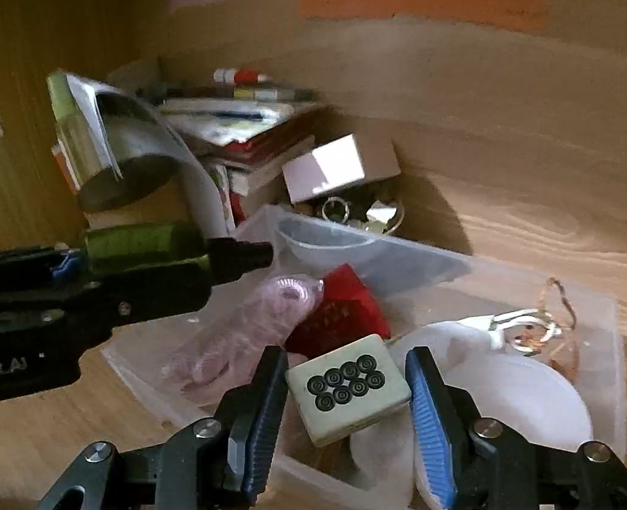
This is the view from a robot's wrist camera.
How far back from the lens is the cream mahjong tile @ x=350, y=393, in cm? Its depth is about 10.5 centimetres.
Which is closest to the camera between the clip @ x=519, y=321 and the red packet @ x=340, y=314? The nearer one is the clip.
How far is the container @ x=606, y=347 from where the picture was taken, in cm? Maybe 15.6 centimetres.
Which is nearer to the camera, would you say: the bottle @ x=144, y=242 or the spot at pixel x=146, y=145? The bottle @ x=144, y=242, I think.
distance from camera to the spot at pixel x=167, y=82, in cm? Looks like 40.9 centimetres.
